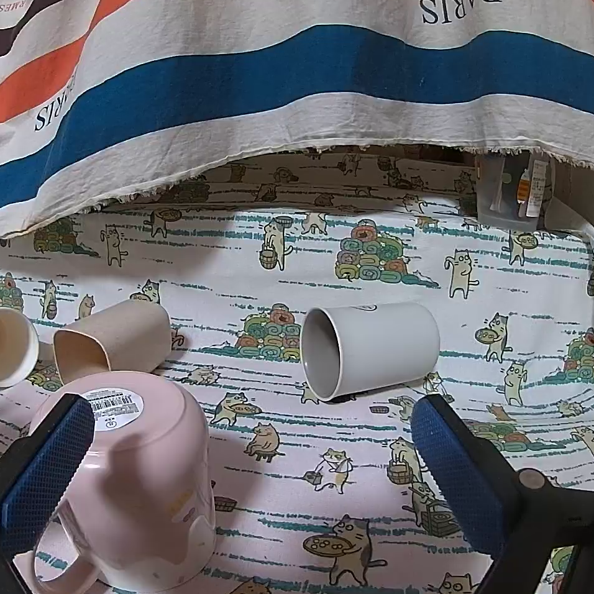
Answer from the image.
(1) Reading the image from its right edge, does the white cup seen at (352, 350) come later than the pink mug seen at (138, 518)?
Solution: No
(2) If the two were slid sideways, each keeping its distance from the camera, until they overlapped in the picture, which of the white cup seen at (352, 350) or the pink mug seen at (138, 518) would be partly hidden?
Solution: The white cup
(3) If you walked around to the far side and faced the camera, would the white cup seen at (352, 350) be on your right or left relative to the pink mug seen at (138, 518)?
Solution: Left
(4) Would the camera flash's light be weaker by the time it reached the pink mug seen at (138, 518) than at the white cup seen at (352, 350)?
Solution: No
